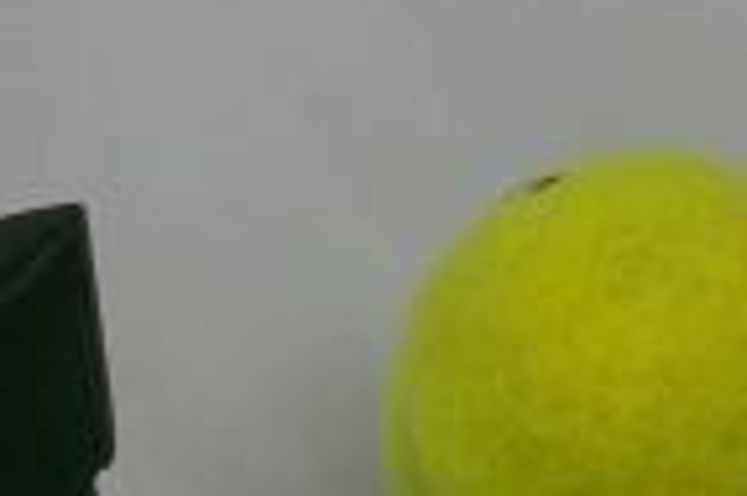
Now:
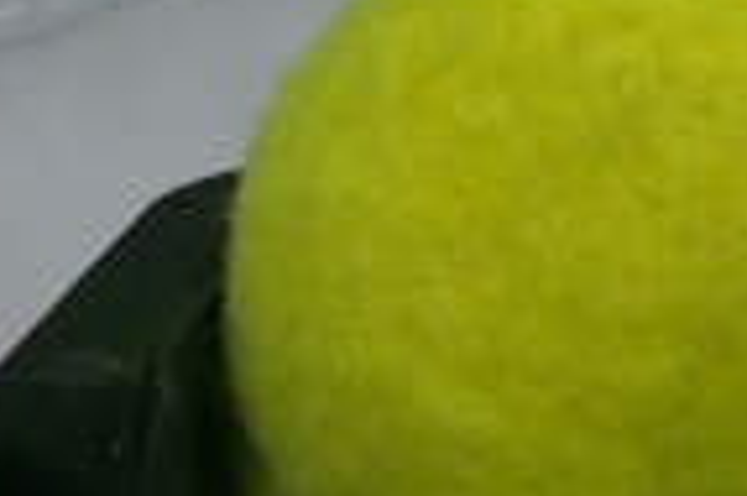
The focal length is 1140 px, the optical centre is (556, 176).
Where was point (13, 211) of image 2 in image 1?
out of view
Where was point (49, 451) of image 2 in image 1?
on the gripper
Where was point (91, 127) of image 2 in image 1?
out of view
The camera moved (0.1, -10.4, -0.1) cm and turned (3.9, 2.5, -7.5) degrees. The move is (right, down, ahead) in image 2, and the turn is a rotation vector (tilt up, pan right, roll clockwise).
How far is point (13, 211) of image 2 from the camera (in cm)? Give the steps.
Match in image 1: out of view, so can't triangulate
Depth by eye ≈ 25.8 cm
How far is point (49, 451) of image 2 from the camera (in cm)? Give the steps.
Match in image 1: it moves with the camera, so can't triangulate
Depth by eye ≈ 6.8 cm
